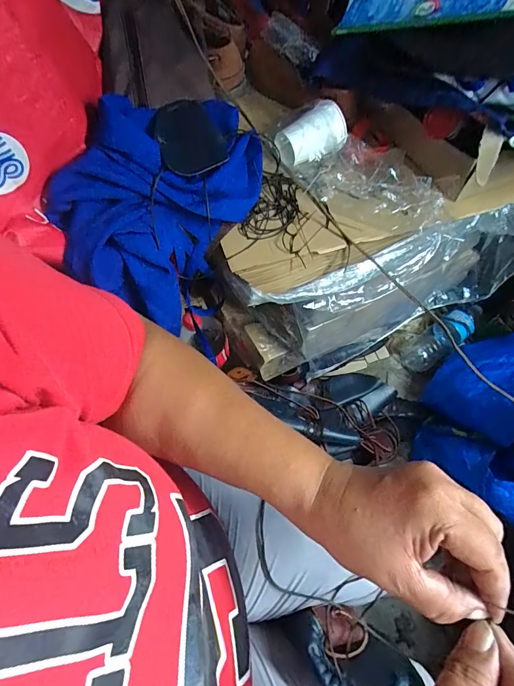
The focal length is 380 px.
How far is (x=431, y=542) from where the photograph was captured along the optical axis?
0.208m

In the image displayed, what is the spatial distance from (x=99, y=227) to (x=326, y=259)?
0.946 ft

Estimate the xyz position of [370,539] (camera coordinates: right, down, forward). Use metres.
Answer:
(0.065, 0.111, 0.218)

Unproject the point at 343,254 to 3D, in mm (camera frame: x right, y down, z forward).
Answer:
(119, -122, 530)

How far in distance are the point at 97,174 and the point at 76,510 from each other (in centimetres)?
39.9

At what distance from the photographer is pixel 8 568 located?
0.450 feet

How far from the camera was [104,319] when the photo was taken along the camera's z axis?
26.1cm

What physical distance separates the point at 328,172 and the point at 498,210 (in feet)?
0.872

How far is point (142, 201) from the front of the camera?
46.1cm

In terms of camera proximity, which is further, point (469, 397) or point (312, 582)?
point (469, 397)

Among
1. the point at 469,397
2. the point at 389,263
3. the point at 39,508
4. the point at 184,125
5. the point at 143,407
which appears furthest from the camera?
the point at 469,397

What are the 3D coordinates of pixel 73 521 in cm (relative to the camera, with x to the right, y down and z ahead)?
(-8.0, 7.7, 16.7)

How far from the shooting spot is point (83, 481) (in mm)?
176

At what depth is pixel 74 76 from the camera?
42.9 cm

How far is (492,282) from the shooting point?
2.138 ft

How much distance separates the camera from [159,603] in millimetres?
180

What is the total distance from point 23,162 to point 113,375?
310 millimetres

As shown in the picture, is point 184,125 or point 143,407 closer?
point 143,407

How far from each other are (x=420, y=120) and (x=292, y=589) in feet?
1.929

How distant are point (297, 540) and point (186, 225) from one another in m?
0.385

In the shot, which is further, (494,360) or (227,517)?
(494,360)

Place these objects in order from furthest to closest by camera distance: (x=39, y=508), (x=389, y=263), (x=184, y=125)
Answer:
(x=389, y=263), (x=184, y=125), (x=39, y=508)

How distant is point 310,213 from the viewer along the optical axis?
1.741 ft
